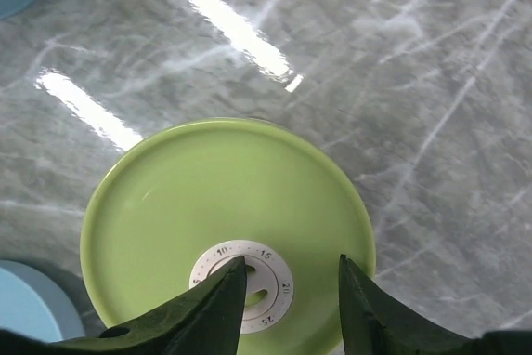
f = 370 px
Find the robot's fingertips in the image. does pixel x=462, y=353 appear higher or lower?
Lower
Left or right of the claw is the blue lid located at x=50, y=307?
Left
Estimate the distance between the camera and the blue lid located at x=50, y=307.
19.6 cm
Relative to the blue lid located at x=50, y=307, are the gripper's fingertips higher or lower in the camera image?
Higher
